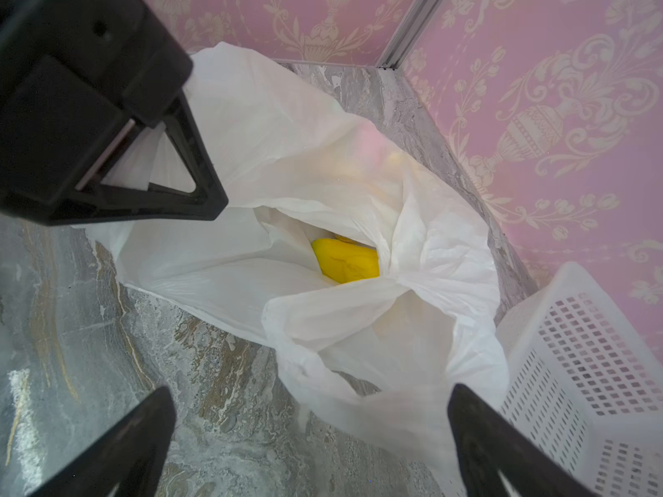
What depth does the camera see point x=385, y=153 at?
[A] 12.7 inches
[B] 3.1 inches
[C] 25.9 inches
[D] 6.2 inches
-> A
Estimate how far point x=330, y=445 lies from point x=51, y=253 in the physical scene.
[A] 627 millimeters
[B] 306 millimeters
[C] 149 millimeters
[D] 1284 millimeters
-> B
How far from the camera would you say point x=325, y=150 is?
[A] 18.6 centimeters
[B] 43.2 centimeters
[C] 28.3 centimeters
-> C
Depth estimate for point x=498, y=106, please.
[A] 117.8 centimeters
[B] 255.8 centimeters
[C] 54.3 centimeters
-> C
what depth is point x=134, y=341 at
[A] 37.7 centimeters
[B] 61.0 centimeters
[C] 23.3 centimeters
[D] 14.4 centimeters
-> C
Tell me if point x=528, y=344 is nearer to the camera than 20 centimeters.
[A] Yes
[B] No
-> B
